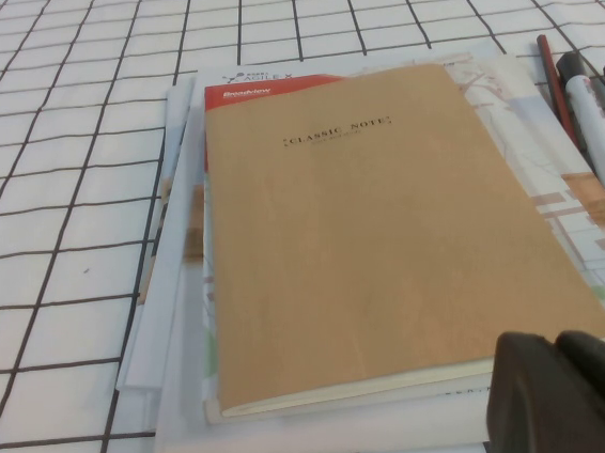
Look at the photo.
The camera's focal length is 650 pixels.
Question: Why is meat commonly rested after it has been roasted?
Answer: Resting allows the meat to retain more of its juices when it is carved.

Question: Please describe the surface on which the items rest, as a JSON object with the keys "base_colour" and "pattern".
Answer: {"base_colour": "white", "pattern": "grid of dark lines"}

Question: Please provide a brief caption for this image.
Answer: Brown notebook atop a stack of papers

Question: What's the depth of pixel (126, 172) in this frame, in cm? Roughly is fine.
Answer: 40

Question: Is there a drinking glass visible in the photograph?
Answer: No, there is not.

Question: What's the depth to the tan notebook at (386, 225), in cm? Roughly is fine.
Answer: 28

